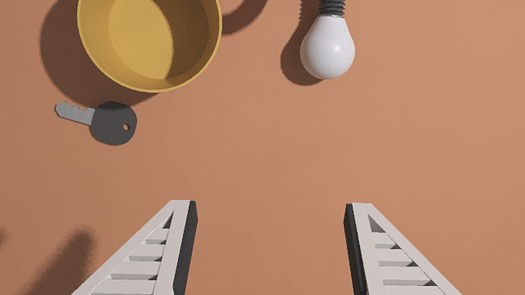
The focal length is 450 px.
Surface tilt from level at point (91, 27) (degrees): 86
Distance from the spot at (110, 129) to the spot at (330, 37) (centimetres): 12.2
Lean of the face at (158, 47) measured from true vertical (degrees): 90
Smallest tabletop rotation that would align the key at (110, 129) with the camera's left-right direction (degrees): 18
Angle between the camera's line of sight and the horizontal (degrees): 77
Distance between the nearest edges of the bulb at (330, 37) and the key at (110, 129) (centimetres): 9.1
